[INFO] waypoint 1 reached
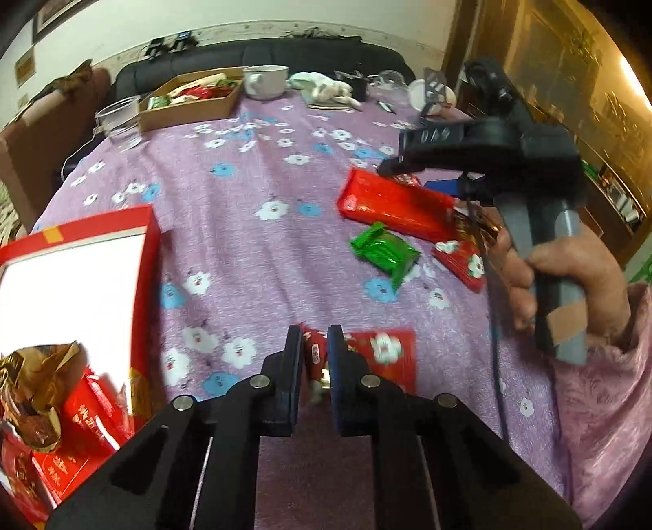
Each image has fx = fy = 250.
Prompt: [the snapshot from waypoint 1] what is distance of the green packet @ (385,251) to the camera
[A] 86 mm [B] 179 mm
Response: [B]

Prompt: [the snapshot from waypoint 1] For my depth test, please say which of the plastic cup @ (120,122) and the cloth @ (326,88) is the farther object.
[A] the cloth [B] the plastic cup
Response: [A]

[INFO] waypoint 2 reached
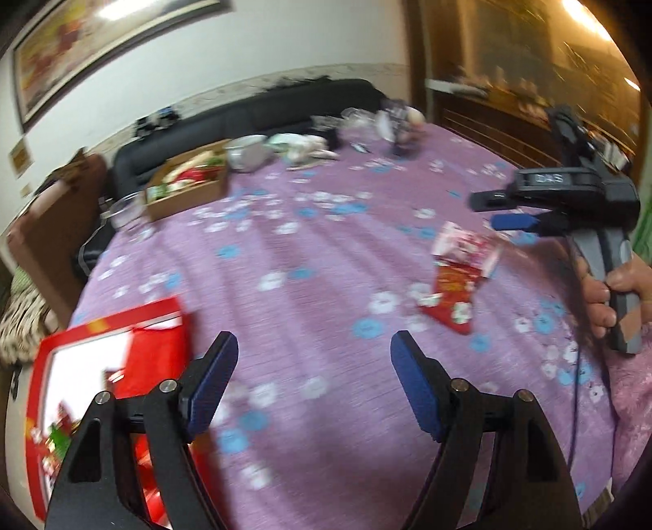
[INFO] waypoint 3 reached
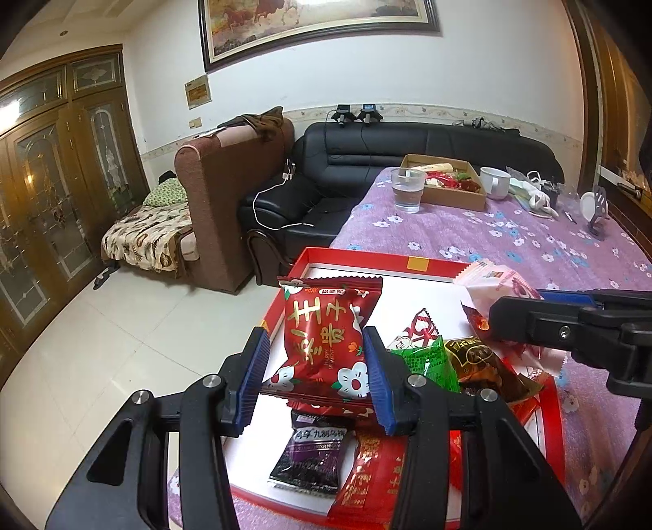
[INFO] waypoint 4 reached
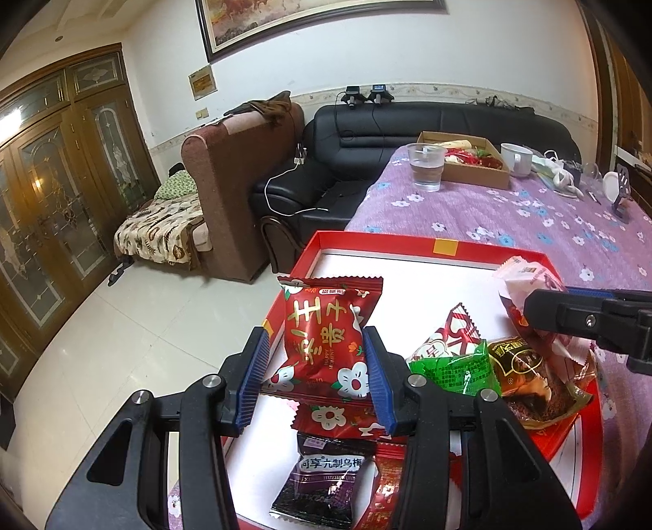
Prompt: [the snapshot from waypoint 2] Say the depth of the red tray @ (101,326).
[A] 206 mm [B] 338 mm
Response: [A]

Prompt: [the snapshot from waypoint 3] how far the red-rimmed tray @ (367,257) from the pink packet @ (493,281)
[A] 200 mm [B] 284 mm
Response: [A]

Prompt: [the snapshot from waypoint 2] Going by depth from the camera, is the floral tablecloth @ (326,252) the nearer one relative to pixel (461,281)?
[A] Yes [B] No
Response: [B]

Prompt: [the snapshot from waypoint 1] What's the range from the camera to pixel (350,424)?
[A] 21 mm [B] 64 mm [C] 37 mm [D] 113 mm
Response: [B]

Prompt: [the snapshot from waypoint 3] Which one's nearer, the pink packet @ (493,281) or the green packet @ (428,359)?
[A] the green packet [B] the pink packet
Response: [B]

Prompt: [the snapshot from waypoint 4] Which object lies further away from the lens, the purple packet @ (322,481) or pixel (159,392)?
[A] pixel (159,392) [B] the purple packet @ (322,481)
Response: [A]

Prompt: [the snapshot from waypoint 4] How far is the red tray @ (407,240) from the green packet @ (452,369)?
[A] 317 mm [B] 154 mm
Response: [B]

